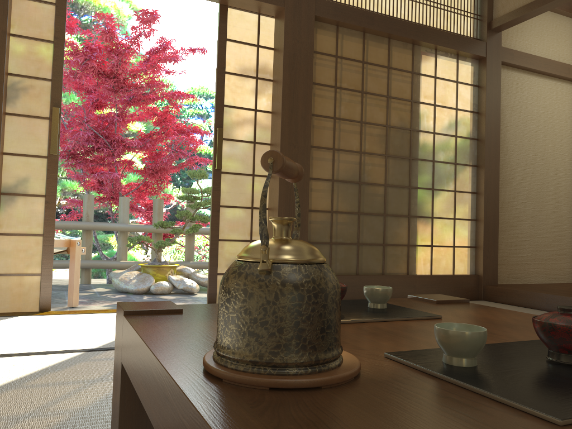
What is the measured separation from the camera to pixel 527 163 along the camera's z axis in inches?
191

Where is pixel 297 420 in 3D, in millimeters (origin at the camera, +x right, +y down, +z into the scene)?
(11, 206, 497)

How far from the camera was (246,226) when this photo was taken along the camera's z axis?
374cm

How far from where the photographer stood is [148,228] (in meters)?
5.85

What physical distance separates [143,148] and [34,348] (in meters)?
4.51

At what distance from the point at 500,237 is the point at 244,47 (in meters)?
2.91

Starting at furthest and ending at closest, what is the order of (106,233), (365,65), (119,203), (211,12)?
(211,12) > (106,233) > (119,203) > (365,65)

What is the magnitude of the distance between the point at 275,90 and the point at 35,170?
1770 mm

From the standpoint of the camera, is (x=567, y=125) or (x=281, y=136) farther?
(x=567, y=125)

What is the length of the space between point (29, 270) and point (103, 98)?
3858 mm

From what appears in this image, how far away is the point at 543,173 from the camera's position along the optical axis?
4952 millimetres

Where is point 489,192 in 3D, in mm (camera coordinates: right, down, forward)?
(1862, -202, 4530)

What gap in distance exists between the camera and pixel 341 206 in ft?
13.0

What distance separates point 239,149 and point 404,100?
5.06 feet

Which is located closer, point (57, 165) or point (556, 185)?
point (57, 165)

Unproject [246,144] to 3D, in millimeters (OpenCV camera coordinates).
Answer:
(-303, -527, 3756)

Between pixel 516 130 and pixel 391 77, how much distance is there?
1.50 meters

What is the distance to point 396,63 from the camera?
13.9ft

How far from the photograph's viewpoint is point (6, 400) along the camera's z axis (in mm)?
1491

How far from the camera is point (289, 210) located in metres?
3.67

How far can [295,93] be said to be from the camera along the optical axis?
3.71m

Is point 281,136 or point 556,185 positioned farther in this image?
point 556,185

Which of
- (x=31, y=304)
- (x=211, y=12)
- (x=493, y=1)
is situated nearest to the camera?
(x=31, y=304)
